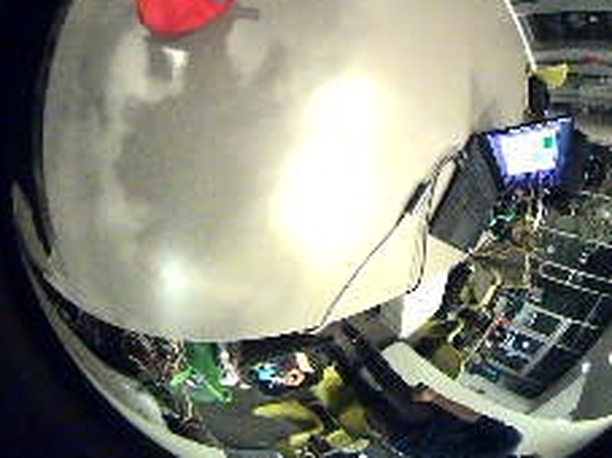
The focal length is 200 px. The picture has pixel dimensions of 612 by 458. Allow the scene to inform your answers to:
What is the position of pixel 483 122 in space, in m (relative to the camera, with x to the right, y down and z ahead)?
(0.442, -0.233, 0.324)

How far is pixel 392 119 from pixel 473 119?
0.903 ft

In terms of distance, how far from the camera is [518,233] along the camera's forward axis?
92.5 cm

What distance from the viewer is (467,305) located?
7.911ft

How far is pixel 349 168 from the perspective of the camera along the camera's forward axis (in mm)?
245

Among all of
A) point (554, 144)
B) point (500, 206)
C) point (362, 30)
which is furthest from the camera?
point (500, 206)

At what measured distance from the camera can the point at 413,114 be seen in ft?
0.784

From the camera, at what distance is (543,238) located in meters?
2.634

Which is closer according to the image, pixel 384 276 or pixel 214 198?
pixel 214 198

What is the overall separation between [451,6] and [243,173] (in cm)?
46.9

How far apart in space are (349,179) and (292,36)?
0.183m

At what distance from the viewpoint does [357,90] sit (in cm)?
19.5

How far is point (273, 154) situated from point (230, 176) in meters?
0.049

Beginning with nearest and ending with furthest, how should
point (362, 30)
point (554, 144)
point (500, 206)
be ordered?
1. point (362, 30)
2. point (554, 144)
3. point (500, 206)

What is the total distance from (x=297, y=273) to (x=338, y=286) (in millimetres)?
83

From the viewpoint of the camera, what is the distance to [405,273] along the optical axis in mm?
417

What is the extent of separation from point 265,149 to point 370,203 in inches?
6.56

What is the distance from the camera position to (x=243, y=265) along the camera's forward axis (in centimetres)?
25.8

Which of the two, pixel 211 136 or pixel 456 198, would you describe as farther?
pixel 456 198

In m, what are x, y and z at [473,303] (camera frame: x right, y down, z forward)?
(2.219, 1.336, 2.397)

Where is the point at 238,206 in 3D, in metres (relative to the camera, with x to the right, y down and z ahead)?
(-0.071, -0.020, 0.221)

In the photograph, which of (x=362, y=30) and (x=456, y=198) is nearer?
(x=362, y=30)

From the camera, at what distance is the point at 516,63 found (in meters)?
0.283
